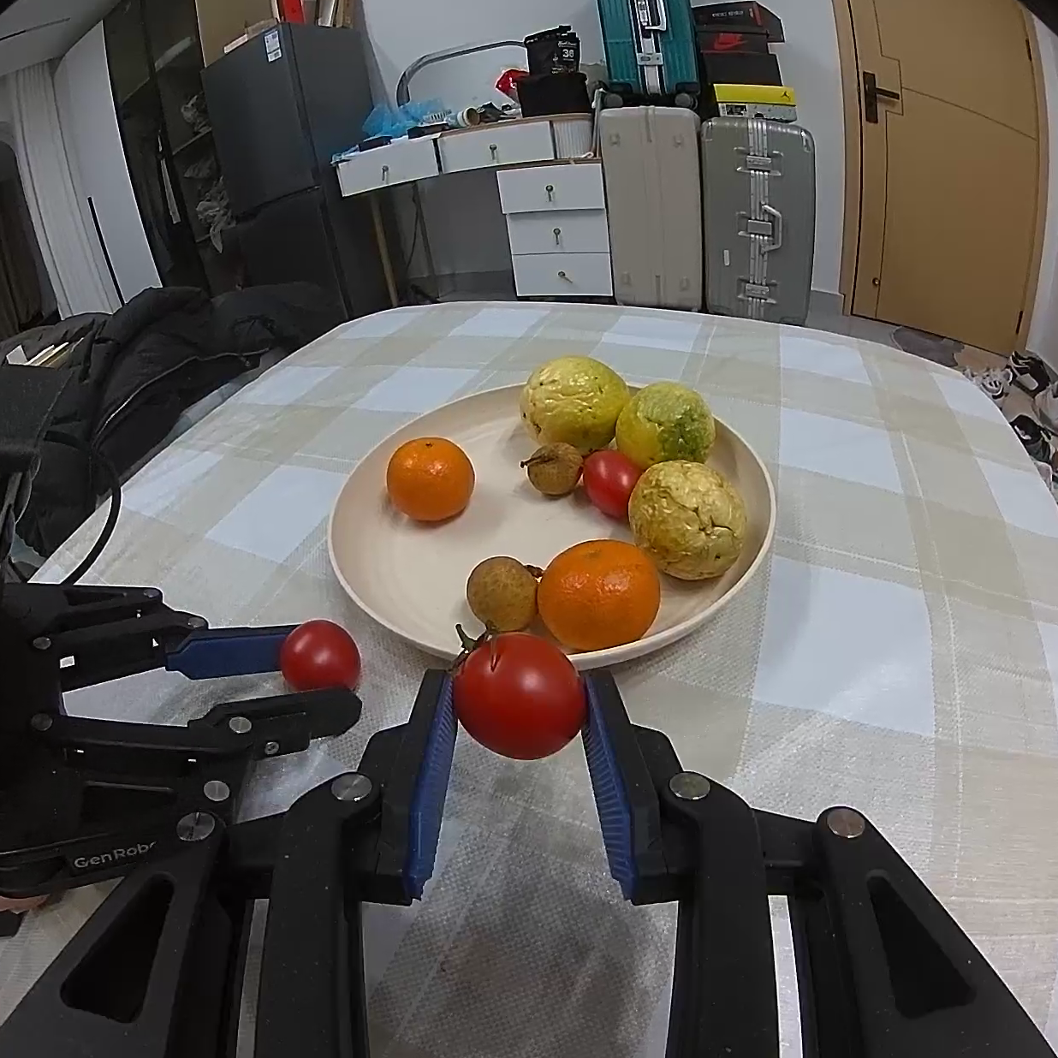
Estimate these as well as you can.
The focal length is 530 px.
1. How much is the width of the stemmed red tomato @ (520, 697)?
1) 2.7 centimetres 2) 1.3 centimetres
1)
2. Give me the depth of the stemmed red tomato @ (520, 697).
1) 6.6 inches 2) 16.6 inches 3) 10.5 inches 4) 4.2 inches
4)
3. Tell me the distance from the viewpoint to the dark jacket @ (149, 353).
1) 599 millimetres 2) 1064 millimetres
1)
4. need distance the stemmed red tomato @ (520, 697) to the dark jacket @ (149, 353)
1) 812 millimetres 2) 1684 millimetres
1)
